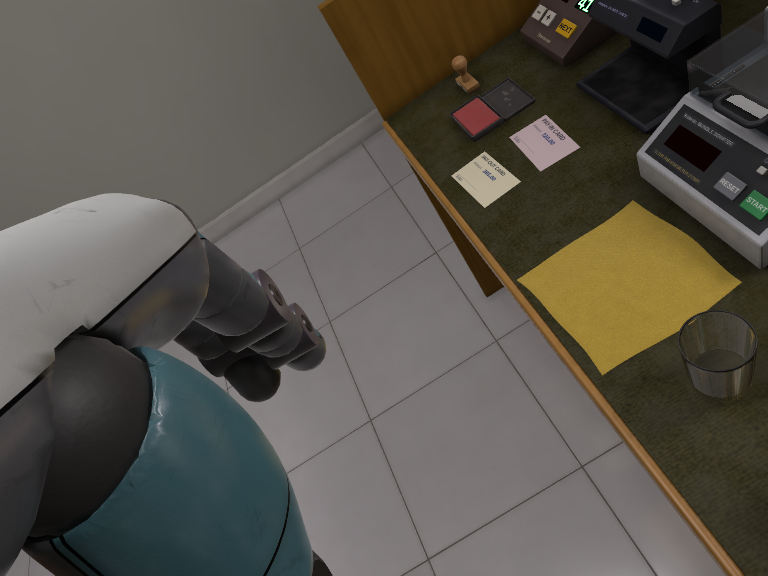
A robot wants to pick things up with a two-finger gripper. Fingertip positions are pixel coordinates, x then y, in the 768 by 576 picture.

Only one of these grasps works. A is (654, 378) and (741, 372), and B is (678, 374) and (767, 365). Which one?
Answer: B

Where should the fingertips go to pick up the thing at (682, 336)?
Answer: [[679, 377], [762, 375]]

